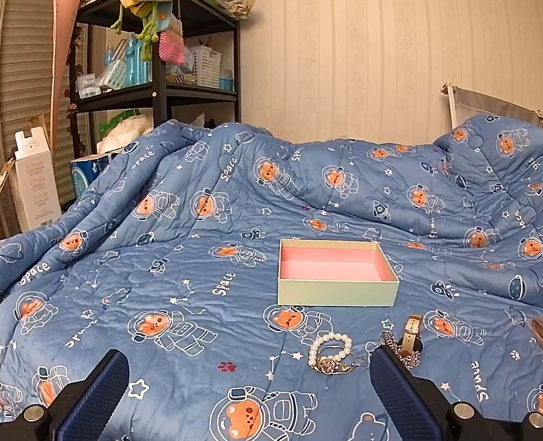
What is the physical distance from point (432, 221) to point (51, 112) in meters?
1.225

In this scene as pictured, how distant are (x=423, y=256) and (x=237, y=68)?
1.461 metres

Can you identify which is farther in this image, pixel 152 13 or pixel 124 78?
pixel 124 78

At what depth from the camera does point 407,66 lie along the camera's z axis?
1.345m

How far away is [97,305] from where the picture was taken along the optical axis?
0.425 meters

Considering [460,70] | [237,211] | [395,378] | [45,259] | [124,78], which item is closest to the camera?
[395,378]

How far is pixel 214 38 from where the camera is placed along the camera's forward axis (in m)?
1.534

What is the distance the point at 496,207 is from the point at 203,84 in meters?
1.277

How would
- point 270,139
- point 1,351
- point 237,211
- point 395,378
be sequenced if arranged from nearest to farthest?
point 395,378 < point 1,351 < point 237,211 < point 270,139

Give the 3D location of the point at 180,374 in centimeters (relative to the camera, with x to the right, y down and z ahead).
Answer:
(-10.6, 17.8, 30.8)

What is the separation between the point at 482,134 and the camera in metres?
0.771

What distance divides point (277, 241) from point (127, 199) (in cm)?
37.0

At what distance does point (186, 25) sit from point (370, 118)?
3.701 feet

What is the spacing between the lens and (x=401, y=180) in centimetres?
82.2

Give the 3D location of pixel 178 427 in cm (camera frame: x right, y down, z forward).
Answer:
(-9.3, 20.8, 24.3)

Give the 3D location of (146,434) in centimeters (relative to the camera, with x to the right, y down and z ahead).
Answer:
(-13.2, 22.4, 23.9)

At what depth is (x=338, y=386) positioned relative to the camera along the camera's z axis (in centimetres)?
30.3

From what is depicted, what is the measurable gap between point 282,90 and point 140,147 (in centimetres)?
105.2

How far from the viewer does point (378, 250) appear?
1.859 feet

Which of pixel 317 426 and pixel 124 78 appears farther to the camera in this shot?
pixel 124 78

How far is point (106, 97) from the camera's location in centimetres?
97.9

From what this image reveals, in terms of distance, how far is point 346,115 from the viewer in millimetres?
1535

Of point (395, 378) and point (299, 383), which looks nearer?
point (395, 378)
